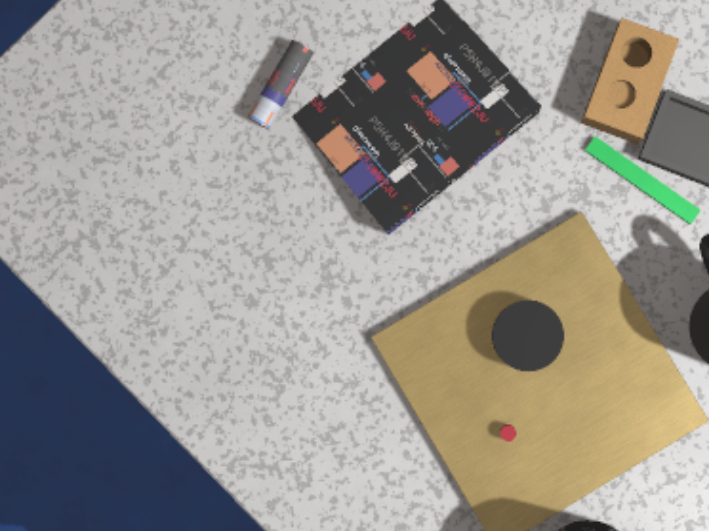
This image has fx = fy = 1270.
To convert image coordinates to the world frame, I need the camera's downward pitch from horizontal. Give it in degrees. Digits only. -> 84
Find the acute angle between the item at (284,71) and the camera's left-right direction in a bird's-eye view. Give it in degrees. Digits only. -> 60
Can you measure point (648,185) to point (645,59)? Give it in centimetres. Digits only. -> 9
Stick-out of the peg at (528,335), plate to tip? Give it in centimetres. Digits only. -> 2
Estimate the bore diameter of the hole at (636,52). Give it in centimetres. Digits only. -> 2
